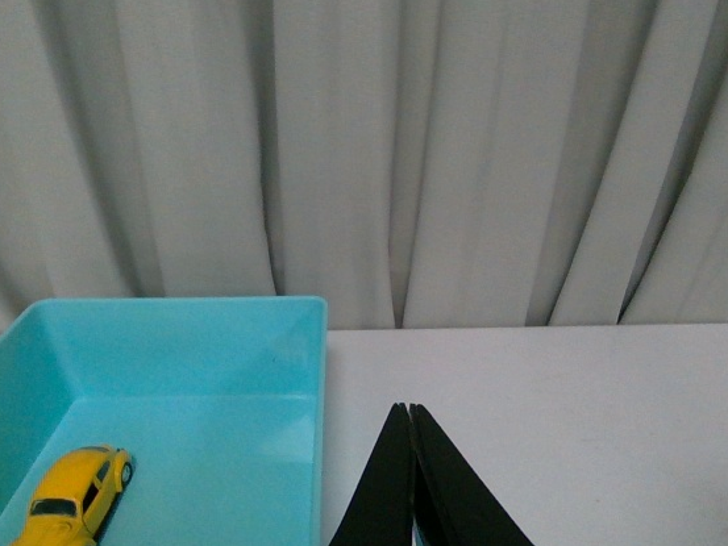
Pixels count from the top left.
> Report the depth value at the yellow beetle toy at (69, 516).
12.4 inches.
> Report the depth value at point (479, 266).
21.2 inches.
> Report the depth value at point (33, 184).
17.9 inches.
